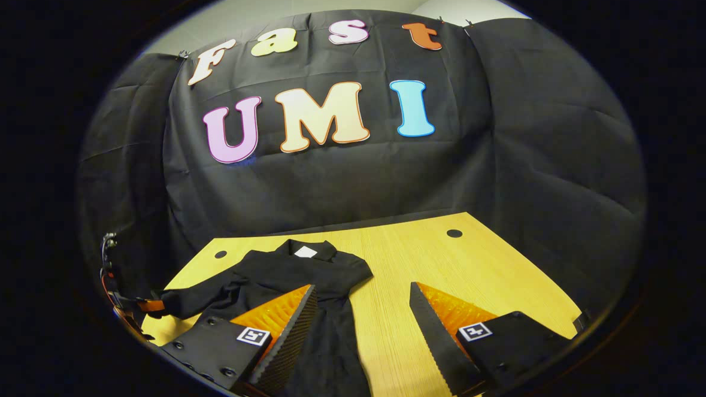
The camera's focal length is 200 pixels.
Of point x=202, y=264 and point x=496, y=233, the one nearer the lens is point x=202, y=264.
Point x=293, y=105 has a depth from the camera of 66.8 cm.
By my estimate, point x=421, y=111 is 73.0 cm from the camera.
Of point x=255, y=216 and point x=329, y=261, the more distant from the viewpoint is point x=255, y=216.
Measured from the camera, point x=214, y=134 is 64.9 cm away.
The distance from point x=214, y=134 to point x=202, y=264 is 59.3 cm.
Straight-line distance, point x=329, y=261 to point x=496, y=233: 97.8 cm.
